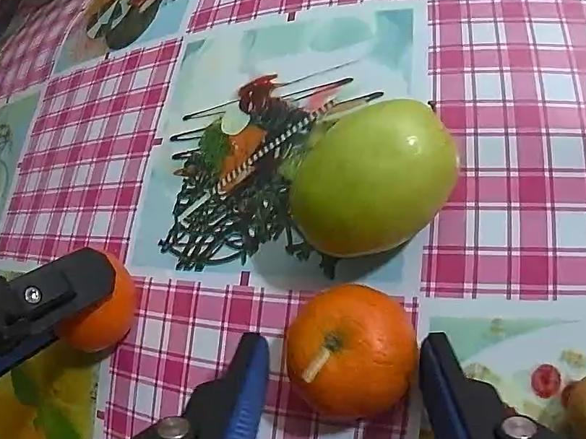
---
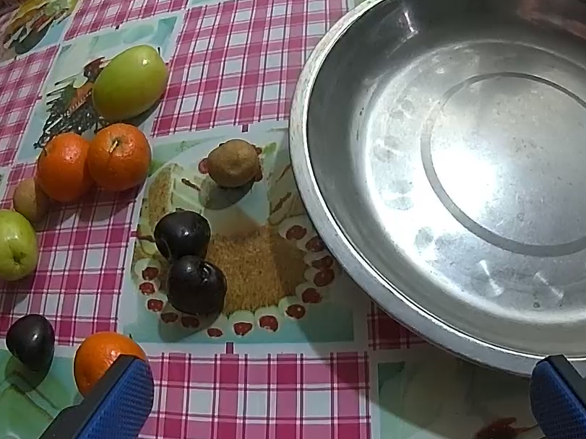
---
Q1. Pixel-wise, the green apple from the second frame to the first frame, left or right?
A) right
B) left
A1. A

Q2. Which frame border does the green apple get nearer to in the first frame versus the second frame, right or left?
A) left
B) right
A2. B

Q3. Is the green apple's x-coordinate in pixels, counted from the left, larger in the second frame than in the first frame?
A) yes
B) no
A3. B

